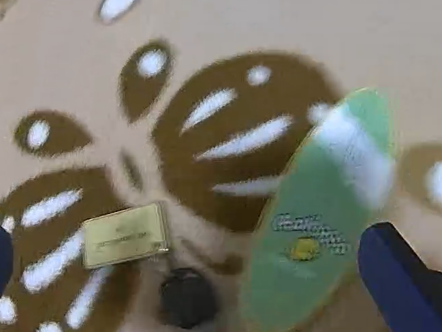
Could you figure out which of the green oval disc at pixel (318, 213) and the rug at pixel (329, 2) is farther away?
the rug
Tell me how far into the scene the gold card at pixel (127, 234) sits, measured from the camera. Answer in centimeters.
22.8 centimeters
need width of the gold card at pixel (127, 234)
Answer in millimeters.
30 millimeters
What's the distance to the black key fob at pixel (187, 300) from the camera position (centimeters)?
20.0 centimeters
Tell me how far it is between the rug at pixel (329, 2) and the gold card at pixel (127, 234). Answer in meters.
0.206 meters
